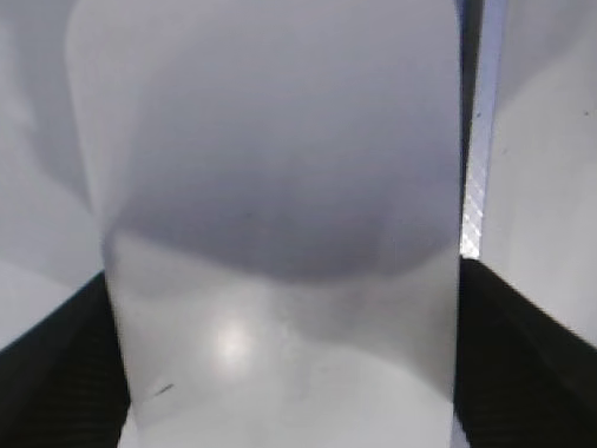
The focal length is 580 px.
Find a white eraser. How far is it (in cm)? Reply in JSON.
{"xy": [270, 149], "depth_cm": 9.2}
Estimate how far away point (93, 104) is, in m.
0.089
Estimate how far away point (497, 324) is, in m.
0.094
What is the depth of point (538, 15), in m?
0.131
